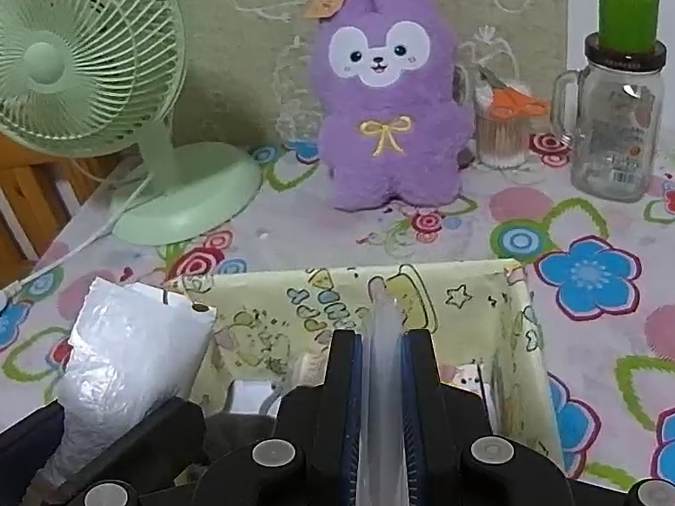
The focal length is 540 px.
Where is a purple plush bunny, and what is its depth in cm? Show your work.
Position in the image: (393, 136)
Opposite edges: (320, 100), (451, 84)
Size in the image = sqrt((451 - 320)^2 + (100 - 84)^2) = 132 px
Actual size: about 11.8 cm
Distance = focal length * actual size / size in the image = 540 * 11.8 / 132 = 48.3 cm
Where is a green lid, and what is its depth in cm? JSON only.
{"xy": [625, 6], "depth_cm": 36.6}
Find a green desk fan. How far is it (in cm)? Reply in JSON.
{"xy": [64, 10], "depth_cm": 31.6}
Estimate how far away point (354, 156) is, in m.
0.464
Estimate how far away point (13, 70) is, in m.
0.334
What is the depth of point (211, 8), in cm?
53.3
